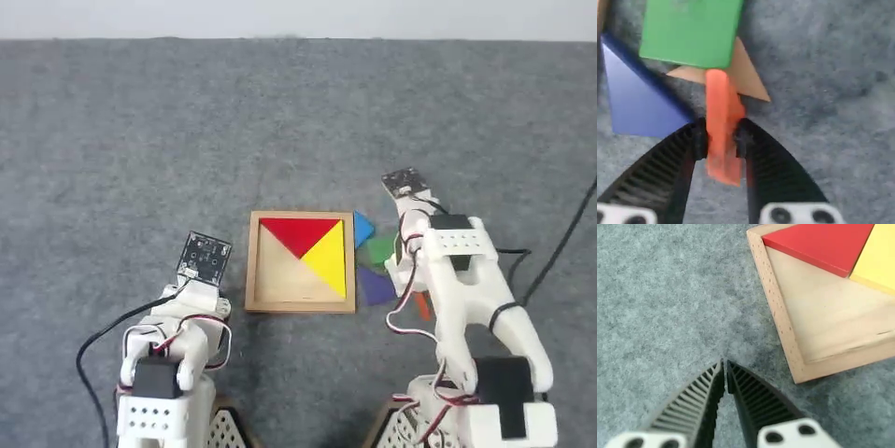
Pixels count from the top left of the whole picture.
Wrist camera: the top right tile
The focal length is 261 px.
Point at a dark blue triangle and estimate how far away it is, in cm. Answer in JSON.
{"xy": [638, 97], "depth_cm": 11.3}
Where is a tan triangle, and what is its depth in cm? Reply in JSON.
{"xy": [750, 85], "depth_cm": 11.5}
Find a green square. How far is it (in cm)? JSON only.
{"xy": [692, 16], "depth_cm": 9.9}
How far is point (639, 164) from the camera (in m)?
0.092
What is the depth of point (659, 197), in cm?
8.0
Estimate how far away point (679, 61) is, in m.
0.105
